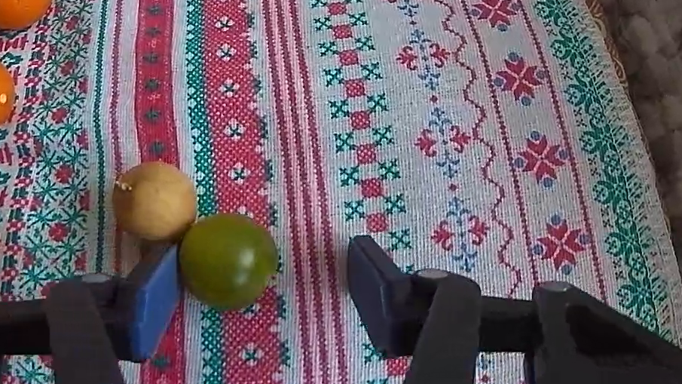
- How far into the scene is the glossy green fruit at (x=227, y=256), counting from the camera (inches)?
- 6.0 in
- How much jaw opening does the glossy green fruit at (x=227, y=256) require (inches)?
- 1.1 in
